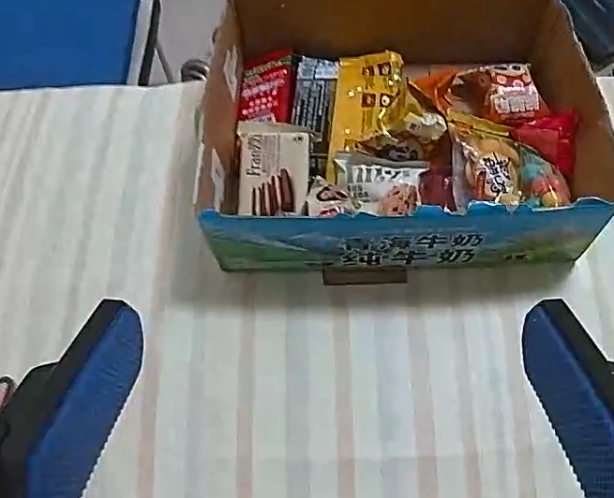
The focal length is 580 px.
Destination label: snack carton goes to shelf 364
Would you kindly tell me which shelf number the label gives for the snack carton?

The label says the snack carton goes to shelf 364.

Taking depth into account, what's the distance between the cardboard box at (411, 243) and the spot at (333, 95)? Use metres.

0.170

What depth does the camera see the spot at (262, 207) at? Use metres.

0.472

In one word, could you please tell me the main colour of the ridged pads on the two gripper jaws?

Blue

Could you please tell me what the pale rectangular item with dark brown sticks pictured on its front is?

It looks like a packet of biscuits or similar sweet snacks.

If you stretched a string from the spot at (262, 207) straight to the spot at (482, 220), how long would it be? Use metres.

0.177

Quick one: depth of the spot at (482, 220)? Use metres.

0.398

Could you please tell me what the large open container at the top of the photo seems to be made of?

It seems to be made of cardboard.

